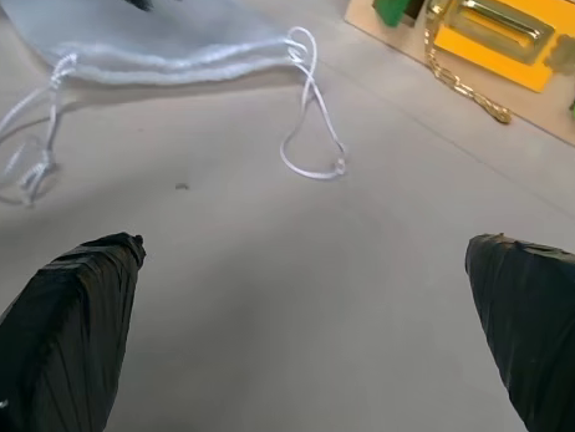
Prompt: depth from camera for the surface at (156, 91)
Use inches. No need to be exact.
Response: 12 in

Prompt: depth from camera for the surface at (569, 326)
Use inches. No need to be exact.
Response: 3 in

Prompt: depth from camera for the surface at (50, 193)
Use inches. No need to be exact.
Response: 9 in

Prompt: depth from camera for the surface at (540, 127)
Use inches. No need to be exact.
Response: 18 in

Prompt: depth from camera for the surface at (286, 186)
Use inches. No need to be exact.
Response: 11 in

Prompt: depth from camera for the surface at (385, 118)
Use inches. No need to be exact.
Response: 15 in

